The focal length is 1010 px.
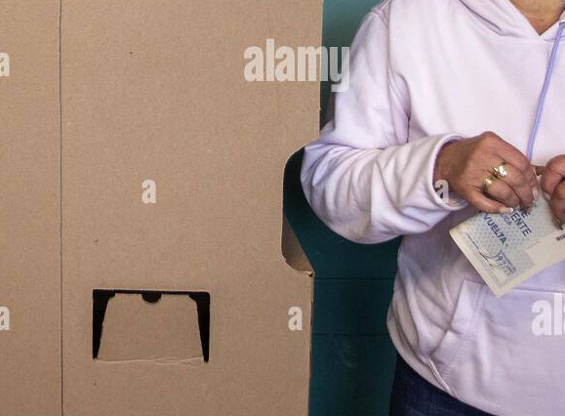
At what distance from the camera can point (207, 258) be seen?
1.38m

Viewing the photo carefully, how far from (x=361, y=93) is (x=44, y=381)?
0.58m

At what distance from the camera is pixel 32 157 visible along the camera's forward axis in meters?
1.35

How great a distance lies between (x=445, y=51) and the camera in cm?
138

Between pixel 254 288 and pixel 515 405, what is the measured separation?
38cm

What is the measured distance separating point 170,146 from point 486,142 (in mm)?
413

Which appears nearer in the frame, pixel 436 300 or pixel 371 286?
pixel 436 300

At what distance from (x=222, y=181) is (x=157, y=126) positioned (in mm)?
113

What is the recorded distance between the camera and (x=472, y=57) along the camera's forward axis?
4.54 ft

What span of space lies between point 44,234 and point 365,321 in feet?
3.14

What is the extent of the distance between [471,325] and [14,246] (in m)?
0.63

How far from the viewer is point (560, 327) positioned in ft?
4.48

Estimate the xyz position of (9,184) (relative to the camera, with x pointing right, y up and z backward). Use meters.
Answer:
(-0.36, 0.03, -1.36)

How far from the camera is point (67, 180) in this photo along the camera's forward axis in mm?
1355

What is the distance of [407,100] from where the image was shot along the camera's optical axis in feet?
4.64

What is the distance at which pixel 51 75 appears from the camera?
1326 mm

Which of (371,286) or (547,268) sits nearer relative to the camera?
(547,268)

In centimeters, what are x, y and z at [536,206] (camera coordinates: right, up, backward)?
(33, 0, -132)

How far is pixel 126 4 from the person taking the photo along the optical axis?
4.29ft

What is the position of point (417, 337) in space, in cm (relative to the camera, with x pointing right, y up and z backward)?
(19, -18, -145)
